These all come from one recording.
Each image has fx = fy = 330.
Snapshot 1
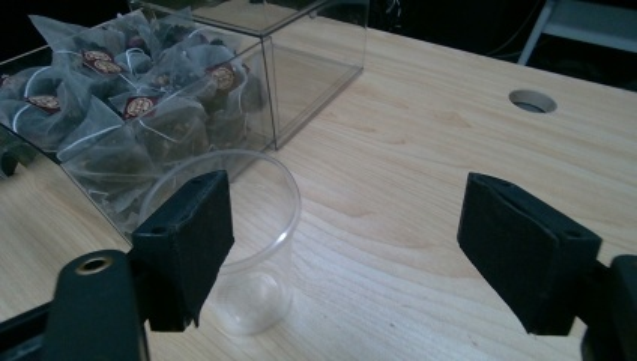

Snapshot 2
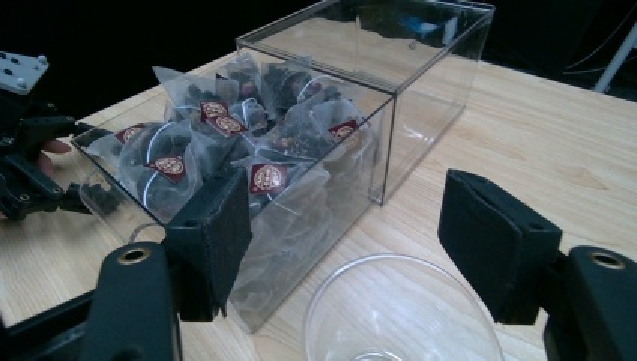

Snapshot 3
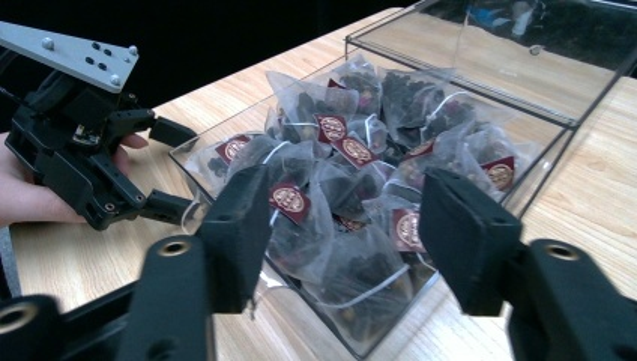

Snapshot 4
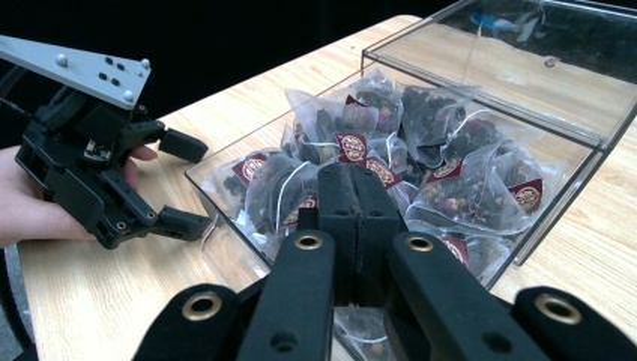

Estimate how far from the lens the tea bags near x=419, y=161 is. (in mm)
195 millimeters
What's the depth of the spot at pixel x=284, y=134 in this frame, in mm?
198 millimeters
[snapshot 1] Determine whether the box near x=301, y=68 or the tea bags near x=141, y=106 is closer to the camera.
the tea bags
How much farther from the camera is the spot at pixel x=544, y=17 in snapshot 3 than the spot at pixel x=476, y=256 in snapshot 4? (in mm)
156 millimeters
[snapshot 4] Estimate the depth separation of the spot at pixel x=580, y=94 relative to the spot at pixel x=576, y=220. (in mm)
55 millimeters
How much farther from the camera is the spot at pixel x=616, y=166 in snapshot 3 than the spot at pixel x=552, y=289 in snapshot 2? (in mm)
216 millimeters
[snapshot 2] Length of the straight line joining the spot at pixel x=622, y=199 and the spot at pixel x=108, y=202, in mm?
432 millimeters
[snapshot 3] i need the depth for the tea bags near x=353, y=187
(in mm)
161 millimeters
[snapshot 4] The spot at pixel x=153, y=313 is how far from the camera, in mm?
221 millimeters
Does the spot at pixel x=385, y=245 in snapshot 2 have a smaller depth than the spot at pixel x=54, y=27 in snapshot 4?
yes
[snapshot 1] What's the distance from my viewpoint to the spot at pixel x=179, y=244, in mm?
67 millimeters
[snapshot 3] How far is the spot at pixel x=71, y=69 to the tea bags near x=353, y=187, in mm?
174 millimeters
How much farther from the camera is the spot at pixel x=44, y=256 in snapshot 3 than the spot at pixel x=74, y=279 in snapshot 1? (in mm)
194 millimeters
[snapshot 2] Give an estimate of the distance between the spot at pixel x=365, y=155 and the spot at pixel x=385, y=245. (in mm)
77 millimeters
